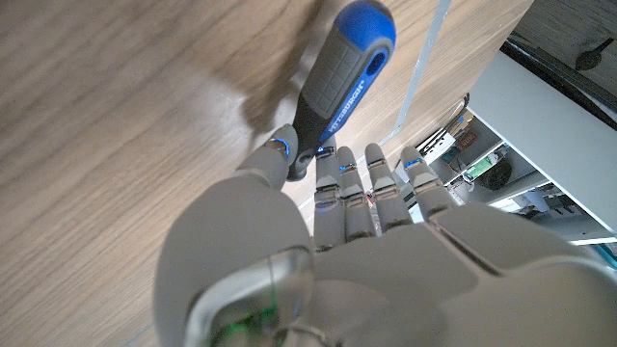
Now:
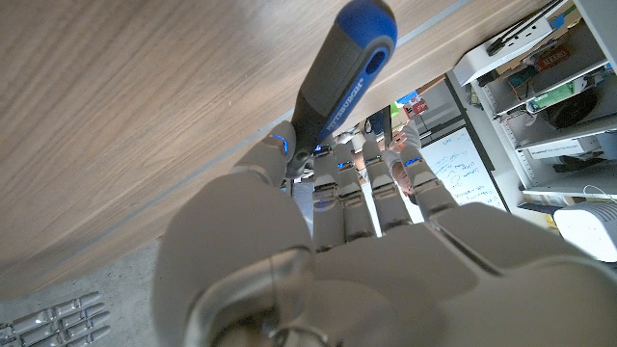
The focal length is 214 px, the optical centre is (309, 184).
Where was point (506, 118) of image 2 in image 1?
[452, 187]
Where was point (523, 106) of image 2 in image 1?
[461, 177]
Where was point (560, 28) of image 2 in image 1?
[463, 122]
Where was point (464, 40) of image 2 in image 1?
[396, 154]
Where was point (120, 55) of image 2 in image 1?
[87, 255]
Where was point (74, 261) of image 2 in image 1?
out of view
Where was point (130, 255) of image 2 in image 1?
out of view
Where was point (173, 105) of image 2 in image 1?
[137, 273]
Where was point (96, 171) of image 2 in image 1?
out of view
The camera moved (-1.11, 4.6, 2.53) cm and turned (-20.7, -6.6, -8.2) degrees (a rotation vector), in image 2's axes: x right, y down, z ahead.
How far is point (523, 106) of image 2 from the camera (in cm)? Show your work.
In image 1: (461, 177)
Lens distortion: small, but non-square pixels can throw off triangulation
Depth ≈ 158.8 cm
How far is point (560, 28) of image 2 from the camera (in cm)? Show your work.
In image 1: (463, 122)
Lens distortion: small, but non-square pixels can throw off triangulation
Depth ≈ 111.5 cm
